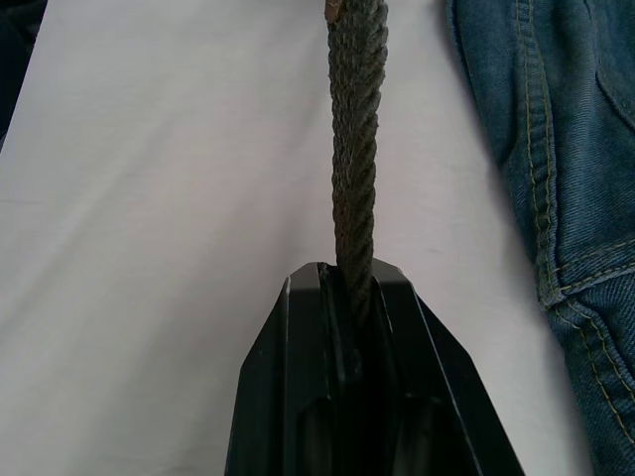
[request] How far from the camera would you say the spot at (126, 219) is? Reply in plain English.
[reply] From the lens, the spot at (126, 219) is about 18.3 cm away.
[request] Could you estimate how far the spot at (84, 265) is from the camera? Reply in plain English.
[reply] Seen from the camera, the spot at (84, 265) lies at a depth of 17.3 cm.
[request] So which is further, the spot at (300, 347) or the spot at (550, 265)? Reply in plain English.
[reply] Between the spot at (300, 347) and the spot at (550, 265), the greater distance from the camera belongs to the spot at (550, 265).
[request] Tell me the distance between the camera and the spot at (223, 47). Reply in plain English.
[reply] In camera coordinates, the spot at (223, 47) has a depth of 22.7 cm.
